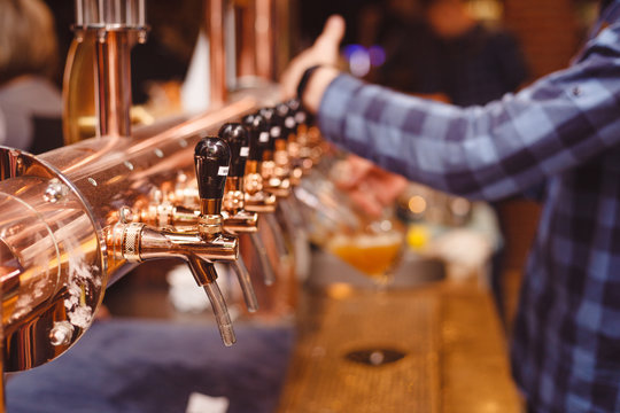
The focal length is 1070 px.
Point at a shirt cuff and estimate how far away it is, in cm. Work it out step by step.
Location: (336, 106)
Endpoints: (326, 138), (348, 75)
Size in the image = sqrt((348 - 326)^2 + (138 - 75)^2) = 67 px
Physical size: about 9.7 cm
Distance = focal length * physical size / size in the image = 1070 * 9.7 / 67 = 154.9 cm
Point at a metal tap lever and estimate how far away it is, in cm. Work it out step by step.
Location: (212, 217)
Endpoints: (208, 137), (226, 343)
Size in the image = sqrt((226 - 208)^2 + (343 - 137)^2) = 207 px
Physical size: about 21.1 cm
Distance = focal length * physical size / size in the image = 1070 * 21.1 / 207 = 109.1 cm
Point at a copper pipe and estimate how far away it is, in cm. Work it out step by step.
Location: (114, 84)
Endpoints: (113, 31), (114, 134)
Size in the image = sqrt((114 - 113)^2 + (134 - 31)^2) = 103 px
Physical size: about 12.8 cm
Distance = focal length * physical size / size in the image = 1070 * 12.8 / 103 = 133.0 cm
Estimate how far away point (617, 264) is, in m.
1.573
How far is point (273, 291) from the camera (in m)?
2.313
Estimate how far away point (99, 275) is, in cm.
106.3
